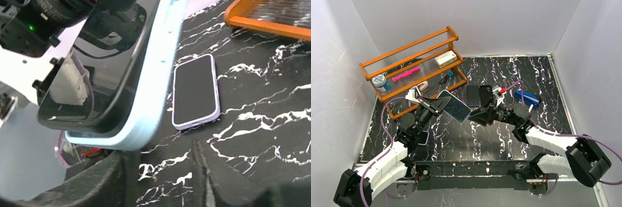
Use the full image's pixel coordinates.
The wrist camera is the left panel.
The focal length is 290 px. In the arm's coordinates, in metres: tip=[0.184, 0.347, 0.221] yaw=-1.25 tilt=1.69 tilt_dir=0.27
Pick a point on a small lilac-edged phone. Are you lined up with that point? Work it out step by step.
Small lilac-edged phone: at (195, 90)
Spot straight below the gripper: (164, 142)
Gap right in the image ~ -0.047 m (measured in the arm's xy plane; from this camera angle, the point appears right of the landing spot)
Gap up in the image ~ 0.268 m
Image right, in the arm's axes = (cos(yaw), sin(yaw)) = (cos(-1.25), sin(-1.25)) = (0.315, -0.949)
Image up, in the arm's axes = (-sin(yaw), cos(yaw)) = (0.949, 0.315)
Move = gap right * image right + gap up * image up = -0.047 * (0.315, -0.949) + 0.268 * (0.949, 0.315) = (0.240, 0.129) m
Target = tip + move = (0.184, 0.347) + (0.240, 0.129) = (0.424, 0.476) m
Distance to move = sqrt(0.240**2 + 0.129**2) = 0.272 m
Lined up (within 0.02 m)? 0.272 >= 0.02, so no
